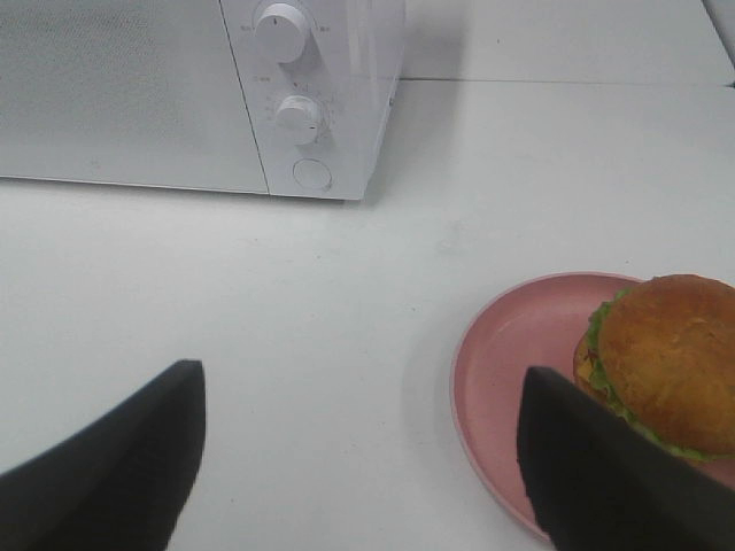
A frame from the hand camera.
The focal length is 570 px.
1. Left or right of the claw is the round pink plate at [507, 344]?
right
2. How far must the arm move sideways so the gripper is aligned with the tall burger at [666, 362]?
16.1 centimeters to the right
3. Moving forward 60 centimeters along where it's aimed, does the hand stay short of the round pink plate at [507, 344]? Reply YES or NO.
NO
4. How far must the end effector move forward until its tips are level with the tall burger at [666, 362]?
16.1 centimeters
